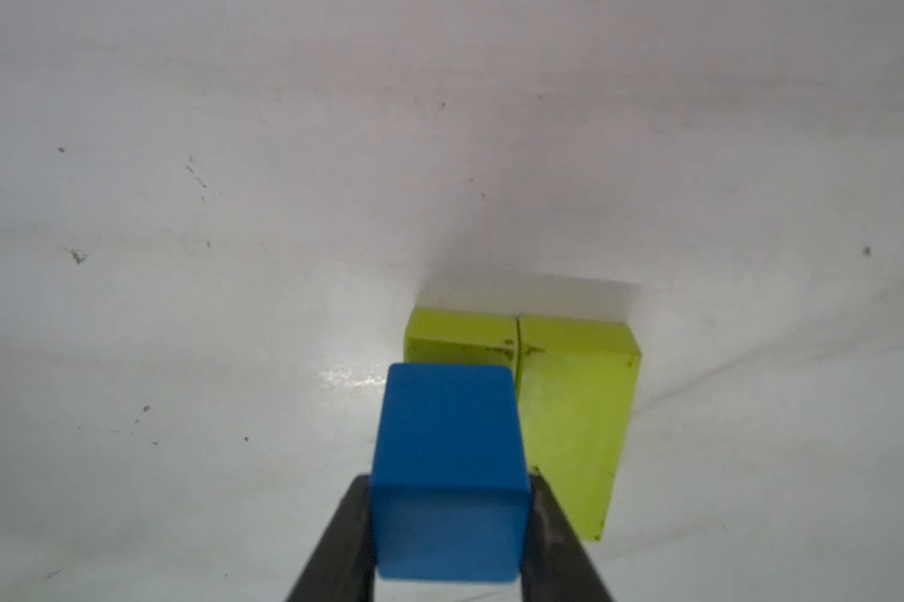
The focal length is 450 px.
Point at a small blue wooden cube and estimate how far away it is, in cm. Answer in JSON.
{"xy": [449, 467], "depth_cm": 8.4}
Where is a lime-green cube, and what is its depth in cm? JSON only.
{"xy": [449, 337], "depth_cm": 11.5}
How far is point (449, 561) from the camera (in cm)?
8.6
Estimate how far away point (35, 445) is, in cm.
16.2
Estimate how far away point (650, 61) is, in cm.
10.1
